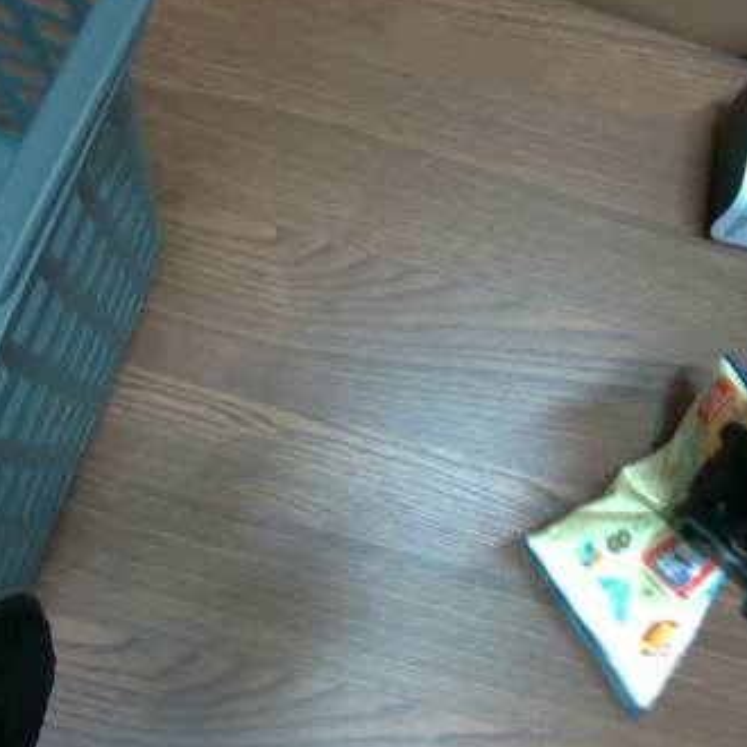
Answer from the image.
Is the packet located at [634, 582] beyond where the jaws end up after a 12 cm advance along their pointing direction?
Options: Yes | No
Yes
If I wanted my jaws lined up with the packet located at [634, 582], how far would I slide sideways?
Options: left: 13.6 cm | right: 13.6 cm
right: 13.6 cm
